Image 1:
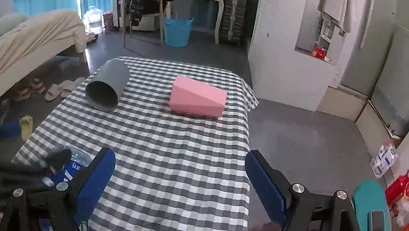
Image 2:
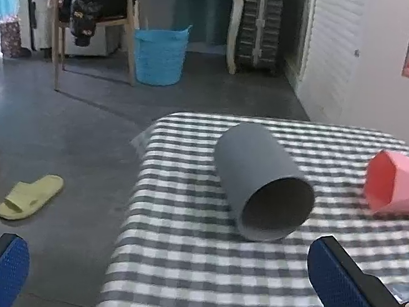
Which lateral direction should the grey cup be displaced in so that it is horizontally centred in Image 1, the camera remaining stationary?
right
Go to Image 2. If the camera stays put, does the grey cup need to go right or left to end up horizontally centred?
left
